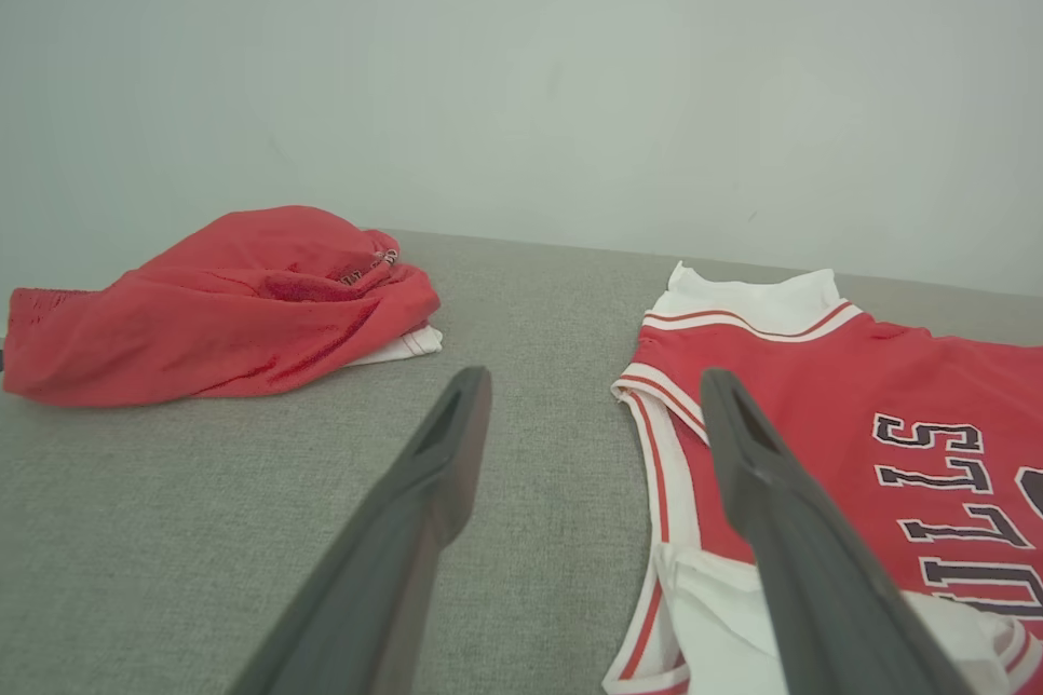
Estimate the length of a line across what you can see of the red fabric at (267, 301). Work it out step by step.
Actual span: about 23.7 cm
Opposite edges: (8, 332), (429, 282)
Span in the image = sqrt((429 - 8)^2 + (332 - 282)^2) = 424 px
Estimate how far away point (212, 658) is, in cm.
17.2
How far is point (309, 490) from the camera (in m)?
0.225
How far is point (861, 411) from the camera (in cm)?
29.2
